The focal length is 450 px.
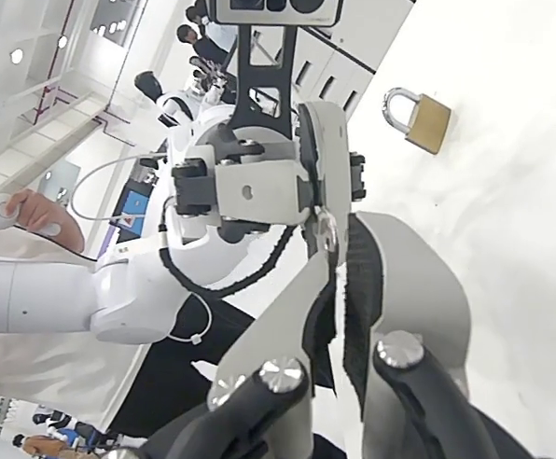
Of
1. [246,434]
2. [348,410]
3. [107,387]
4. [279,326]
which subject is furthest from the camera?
[107,387]

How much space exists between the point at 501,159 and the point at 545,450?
18.5cm

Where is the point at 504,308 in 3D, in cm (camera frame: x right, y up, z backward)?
(12.5, -4.3, -23.4)

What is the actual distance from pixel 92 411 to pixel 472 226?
3.072ft

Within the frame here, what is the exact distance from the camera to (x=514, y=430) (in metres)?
0.195

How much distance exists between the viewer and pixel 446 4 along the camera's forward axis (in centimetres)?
48.5

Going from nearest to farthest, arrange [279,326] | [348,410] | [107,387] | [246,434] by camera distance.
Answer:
1. [246,434]
2. [279,326]
3. [348,410]
4. [107,387]

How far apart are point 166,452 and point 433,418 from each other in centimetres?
4.8

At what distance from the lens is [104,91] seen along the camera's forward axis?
6.031 metres

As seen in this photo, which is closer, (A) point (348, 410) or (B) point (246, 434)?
(B) point (246, 434)

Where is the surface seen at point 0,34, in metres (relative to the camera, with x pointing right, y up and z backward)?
(-2.988, 2.106, -4.907)

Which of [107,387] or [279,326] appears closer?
[279,326]

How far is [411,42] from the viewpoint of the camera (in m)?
0.531

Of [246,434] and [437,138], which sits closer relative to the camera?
[246,434]

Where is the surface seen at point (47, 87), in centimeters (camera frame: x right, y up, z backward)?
(-294.7, 183.3, -586.0)

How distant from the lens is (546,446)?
0.581 ft

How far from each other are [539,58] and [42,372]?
99.5 centimetres

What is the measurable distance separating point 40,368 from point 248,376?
3.221ft

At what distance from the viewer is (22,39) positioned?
522.7 centimetres

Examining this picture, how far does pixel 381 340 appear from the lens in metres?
0.089

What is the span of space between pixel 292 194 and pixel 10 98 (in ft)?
20.938

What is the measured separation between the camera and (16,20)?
5.019m

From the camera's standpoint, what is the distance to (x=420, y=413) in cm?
7.5
